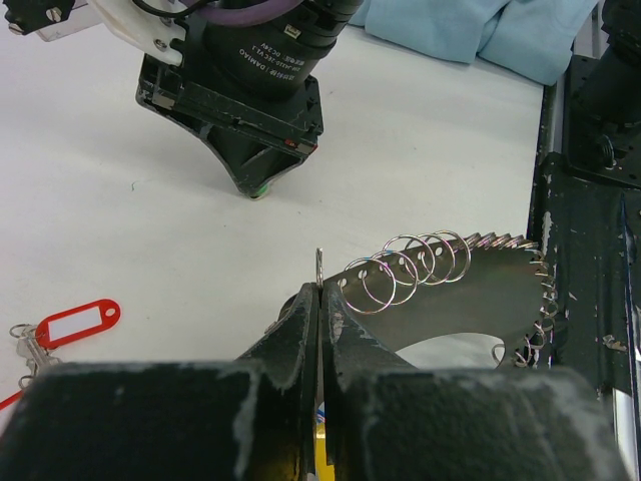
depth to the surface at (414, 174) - 0.337 meters
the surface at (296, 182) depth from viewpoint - 0.325 meters
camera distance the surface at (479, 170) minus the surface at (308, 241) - 0.051 meters
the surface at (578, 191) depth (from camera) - 0.332 meters
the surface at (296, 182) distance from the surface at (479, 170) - 0.161 meters
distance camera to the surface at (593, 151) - 0.350 meters
